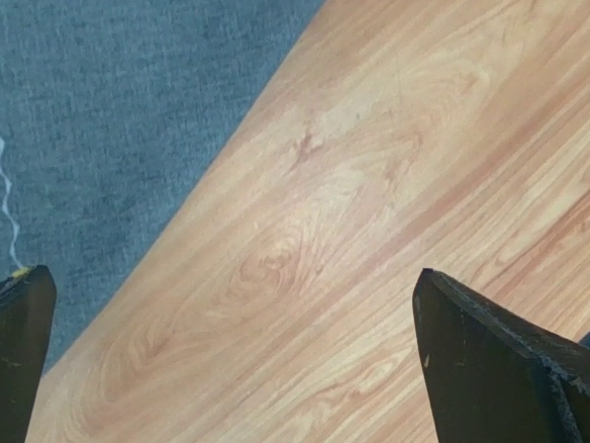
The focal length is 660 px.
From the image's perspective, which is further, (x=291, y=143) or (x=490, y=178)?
(x=490, y=178)

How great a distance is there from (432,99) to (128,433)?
0.843 feet

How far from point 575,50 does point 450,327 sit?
344mm

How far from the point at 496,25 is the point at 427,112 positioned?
0.225ft

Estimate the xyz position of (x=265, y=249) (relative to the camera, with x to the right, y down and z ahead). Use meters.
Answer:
(-0.018, 0.015, 0.371)

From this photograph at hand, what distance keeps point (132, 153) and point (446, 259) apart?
19.3 cm

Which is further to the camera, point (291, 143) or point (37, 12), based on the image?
point (291, 143)

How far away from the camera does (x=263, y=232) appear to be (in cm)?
37.0

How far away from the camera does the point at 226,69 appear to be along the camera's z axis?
0.356 m

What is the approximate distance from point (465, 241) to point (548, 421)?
0.320 metres

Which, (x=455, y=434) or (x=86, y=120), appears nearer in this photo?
(x=455, y=434)

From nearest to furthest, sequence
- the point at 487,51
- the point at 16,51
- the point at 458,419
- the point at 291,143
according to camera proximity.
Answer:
the point at 458,419 → the point at 16,51 → the point at 291,143 → the point at 487,51

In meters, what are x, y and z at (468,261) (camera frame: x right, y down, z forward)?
(0.102, 0.023, 0.404)

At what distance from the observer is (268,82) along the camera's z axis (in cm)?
36.6

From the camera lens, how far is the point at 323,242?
14.93 inches

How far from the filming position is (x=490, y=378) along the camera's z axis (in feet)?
0.357

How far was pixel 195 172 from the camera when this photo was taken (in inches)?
14.03

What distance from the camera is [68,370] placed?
1.136 ft

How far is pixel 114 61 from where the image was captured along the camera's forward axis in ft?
1.120

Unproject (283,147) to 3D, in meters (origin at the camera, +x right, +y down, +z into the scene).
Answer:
(-0.007, -0.042, 0.370)

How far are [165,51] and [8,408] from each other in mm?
264

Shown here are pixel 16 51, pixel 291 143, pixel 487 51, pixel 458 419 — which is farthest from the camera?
pixel 487 51

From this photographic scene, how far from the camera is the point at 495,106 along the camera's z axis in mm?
402
